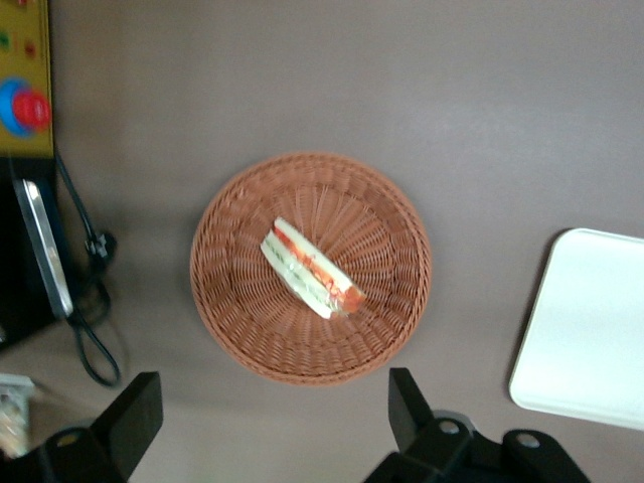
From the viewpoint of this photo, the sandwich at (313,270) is 43 cm away.
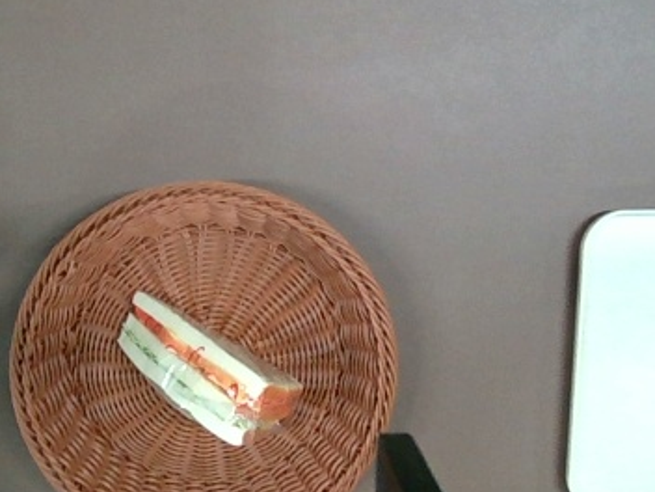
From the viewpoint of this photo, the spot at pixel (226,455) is 60 cm away.
